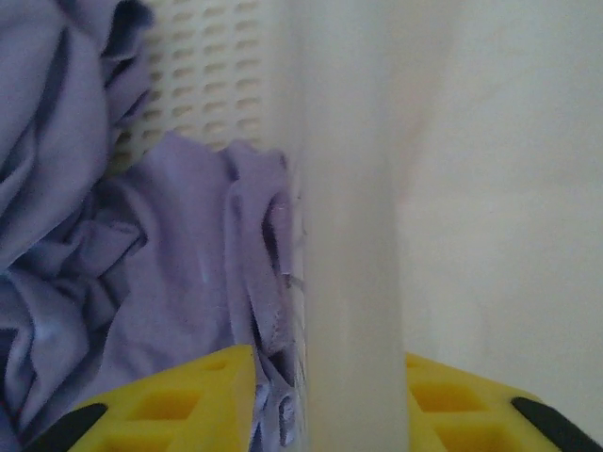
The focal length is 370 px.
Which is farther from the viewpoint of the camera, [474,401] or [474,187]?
[474,187]

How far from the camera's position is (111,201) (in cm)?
15.7

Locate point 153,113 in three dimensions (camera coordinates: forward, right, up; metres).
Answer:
(0.173, -0.070, 0.053)

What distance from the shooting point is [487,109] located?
0.500 feet

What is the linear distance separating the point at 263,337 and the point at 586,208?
13.4 cm

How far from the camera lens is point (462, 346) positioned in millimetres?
147

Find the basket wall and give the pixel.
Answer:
(349, 235)

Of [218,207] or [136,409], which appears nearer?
[136,409]

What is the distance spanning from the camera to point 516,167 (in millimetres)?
149

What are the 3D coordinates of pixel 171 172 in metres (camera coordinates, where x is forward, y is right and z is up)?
(0.151, -0.053, 0.022)

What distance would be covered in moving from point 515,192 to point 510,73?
50 mm

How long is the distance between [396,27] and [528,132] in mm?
72

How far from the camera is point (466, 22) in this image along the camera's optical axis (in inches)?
6.17

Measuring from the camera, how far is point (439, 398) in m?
0.071

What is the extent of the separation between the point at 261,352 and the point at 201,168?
7.7cm

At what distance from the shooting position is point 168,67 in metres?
0.176

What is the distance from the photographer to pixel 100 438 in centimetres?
5.5
